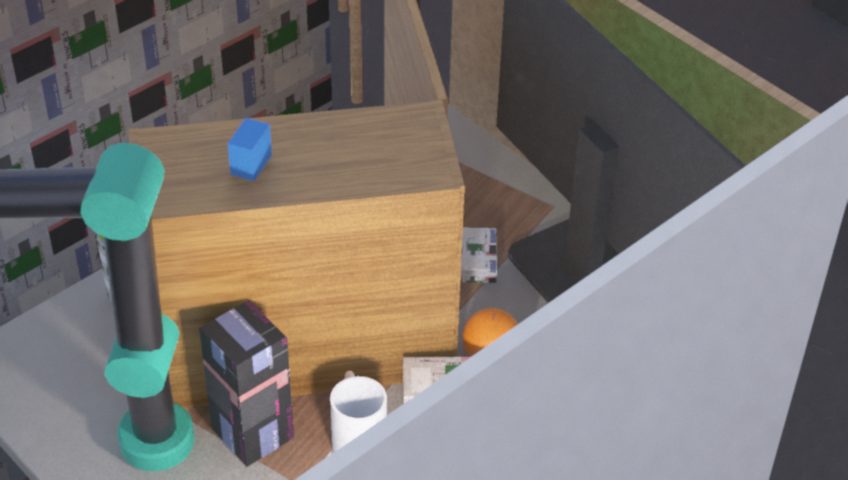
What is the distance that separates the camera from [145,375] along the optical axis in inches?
77.11

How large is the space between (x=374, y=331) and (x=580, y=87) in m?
0.430

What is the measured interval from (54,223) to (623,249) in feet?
3.132

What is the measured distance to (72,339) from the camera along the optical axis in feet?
7.376

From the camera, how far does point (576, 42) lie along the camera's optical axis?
2.128m

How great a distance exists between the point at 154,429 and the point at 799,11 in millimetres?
2788

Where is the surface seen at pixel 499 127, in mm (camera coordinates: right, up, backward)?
(114, 170, -2417)

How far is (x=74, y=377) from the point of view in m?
2.200

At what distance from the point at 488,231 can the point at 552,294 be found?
142mm

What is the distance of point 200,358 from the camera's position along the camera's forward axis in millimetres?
2098

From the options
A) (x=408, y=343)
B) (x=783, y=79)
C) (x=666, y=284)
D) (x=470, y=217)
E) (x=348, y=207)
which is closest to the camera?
(x=666, y=284)

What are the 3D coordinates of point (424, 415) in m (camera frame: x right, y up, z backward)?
(0.000, -0.172, -1.567)

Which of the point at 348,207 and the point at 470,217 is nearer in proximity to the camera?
the point at 348,207

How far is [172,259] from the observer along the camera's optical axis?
6.434ft

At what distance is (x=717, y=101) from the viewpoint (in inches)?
87.87

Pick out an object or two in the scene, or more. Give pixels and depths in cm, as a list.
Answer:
- mug (355, 405): 211.4 cm
- monitor (595, 142): 213.5 cm

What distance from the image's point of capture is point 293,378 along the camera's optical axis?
215.6cm

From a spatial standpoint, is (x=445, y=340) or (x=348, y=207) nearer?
(x=348, y=207)
